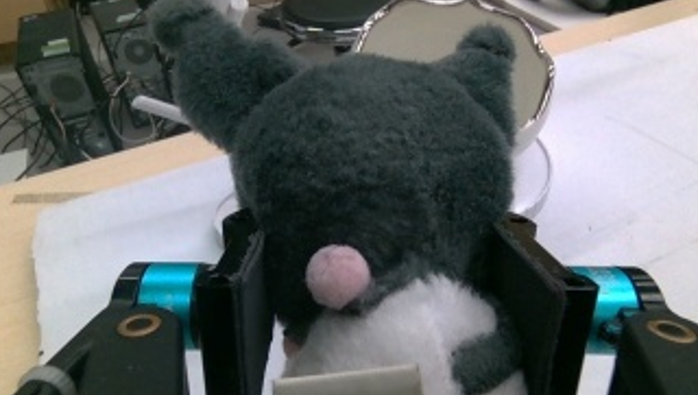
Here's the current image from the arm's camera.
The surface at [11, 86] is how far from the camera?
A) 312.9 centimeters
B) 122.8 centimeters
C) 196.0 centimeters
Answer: C) 196.0 centimeters
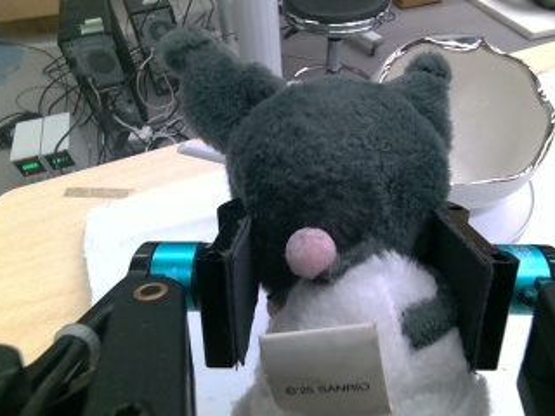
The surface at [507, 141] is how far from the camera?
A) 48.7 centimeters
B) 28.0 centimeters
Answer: B) 28.0 centimeters
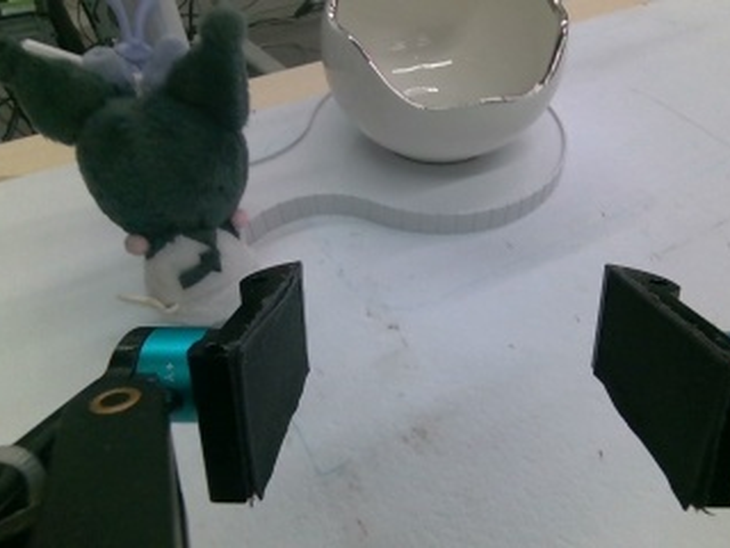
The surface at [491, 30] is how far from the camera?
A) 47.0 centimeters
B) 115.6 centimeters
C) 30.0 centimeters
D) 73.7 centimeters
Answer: C) 30.0 centimeters
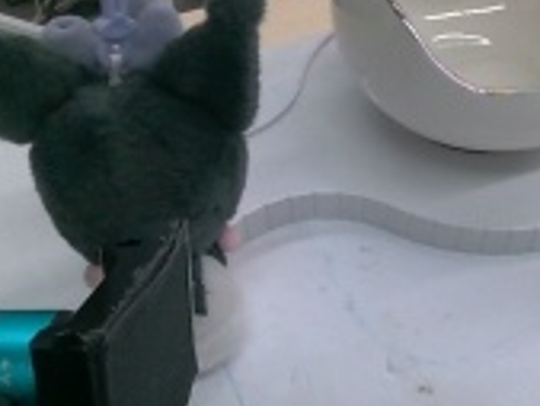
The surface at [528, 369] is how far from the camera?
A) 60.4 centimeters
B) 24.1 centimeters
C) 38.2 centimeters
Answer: B) 24.1 centimeters
